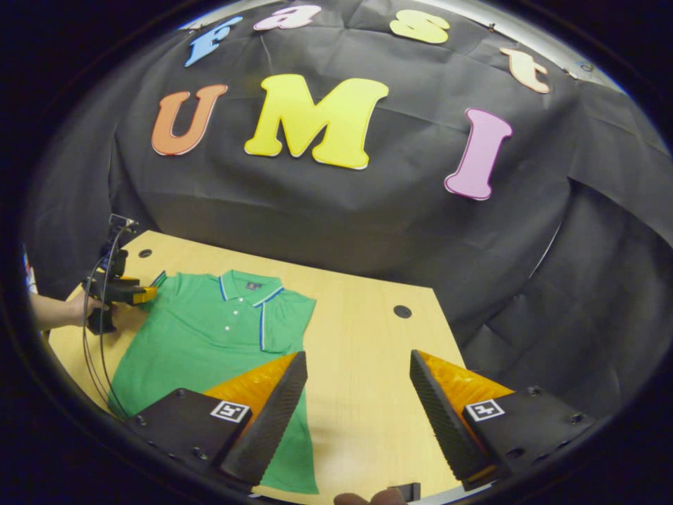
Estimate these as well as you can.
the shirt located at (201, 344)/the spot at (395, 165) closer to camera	The shirt located at (201, 344)
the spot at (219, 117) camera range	49 cm
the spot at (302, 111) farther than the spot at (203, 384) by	20 cm
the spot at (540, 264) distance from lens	56 cm
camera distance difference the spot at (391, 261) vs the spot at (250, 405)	60 cm
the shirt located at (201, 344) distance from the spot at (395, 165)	66 cm
